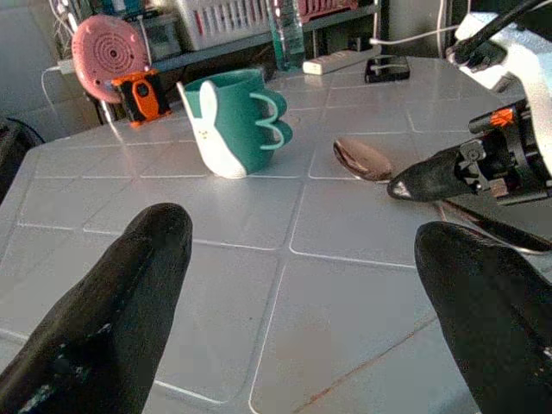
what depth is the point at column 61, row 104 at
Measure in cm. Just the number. 87.3
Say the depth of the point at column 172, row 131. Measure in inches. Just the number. 20.7
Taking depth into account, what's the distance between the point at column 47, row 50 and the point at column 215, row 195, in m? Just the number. 0.788
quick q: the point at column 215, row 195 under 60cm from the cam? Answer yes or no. yes
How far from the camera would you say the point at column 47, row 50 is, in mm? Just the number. 826
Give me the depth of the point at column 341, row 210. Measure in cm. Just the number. 26.8
